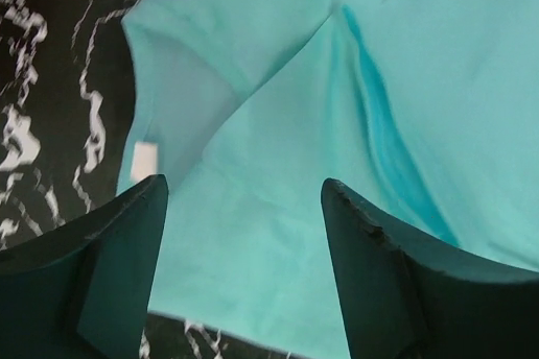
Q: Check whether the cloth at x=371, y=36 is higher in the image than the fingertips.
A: yes
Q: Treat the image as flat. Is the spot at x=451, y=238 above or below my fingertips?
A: below
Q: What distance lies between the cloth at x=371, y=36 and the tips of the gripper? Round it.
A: roughly 0.16m
